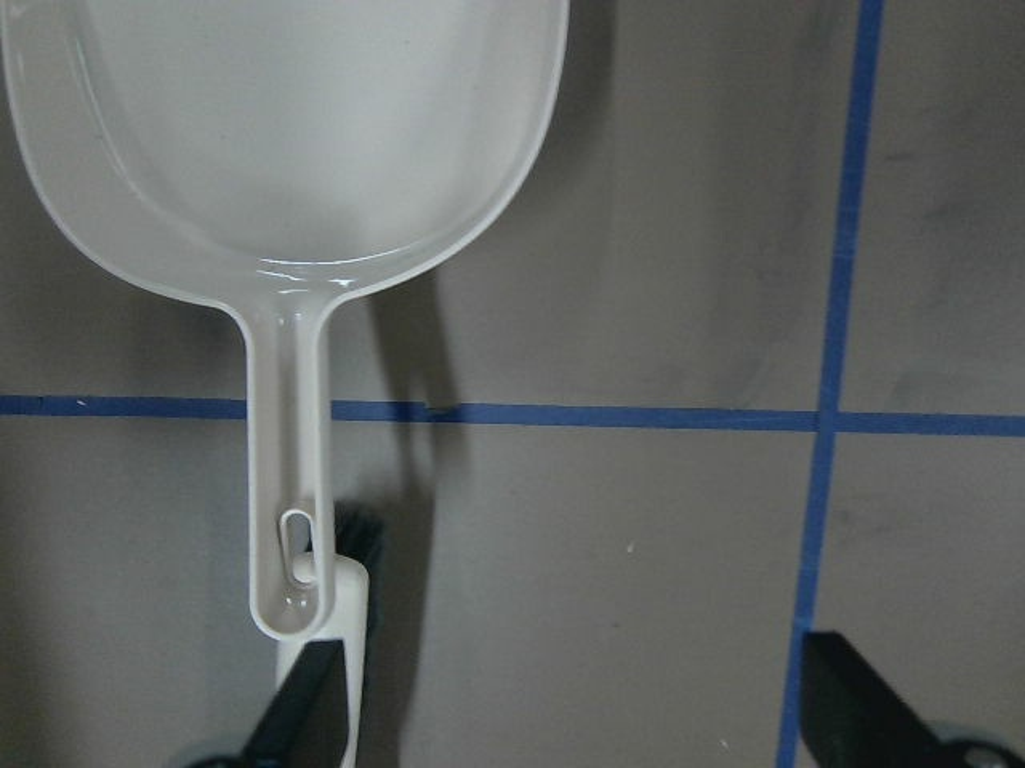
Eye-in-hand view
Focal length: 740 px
The handle at (285, 348) — how wide is it in reality? The width across the handle at (285, 348) works out to 3 cm.
Figure out the length of the handle at (285, 348). Measured along its longest side, the handle at (285, 348) is about 13 cm.
what is distance of the handle at (285, 348) to the camera The handle at (285, 348) lies at roughly 29 cm from the camera.
